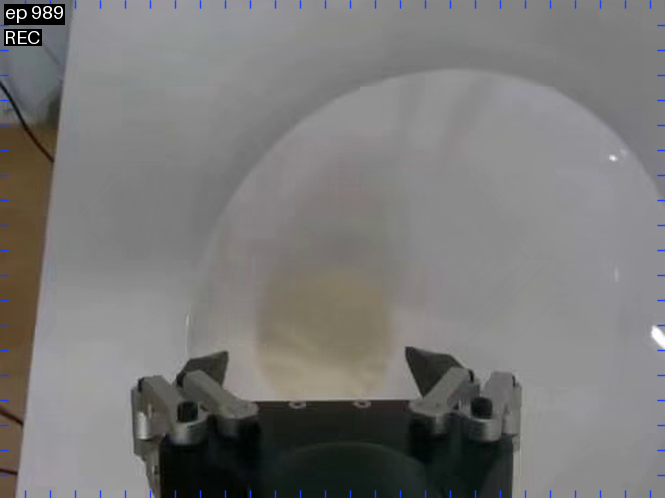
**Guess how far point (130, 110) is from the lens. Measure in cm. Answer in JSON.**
{"value_cm": 23.3}

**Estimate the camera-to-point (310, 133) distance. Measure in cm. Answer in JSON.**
{"value_cm": 24.6}

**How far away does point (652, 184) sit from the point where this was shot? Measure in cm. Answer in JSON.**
{"value_cm": 30.2}

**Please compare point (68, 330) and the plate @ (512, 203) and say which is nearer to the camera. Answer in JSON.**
{"value": "point (68, 330)"}

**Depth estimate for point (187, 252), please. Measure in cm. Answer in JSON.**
{"value_cm": 24.4}

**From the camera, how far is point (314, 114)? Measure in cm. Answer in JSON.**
{"value_cm": 24.6}

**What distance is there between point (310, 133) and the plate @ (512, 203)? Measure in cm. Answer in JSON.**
{"value_cm": 13.0}

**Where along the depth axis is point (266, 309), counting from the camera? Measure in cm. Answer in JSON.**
{"value_cm": 25.2}

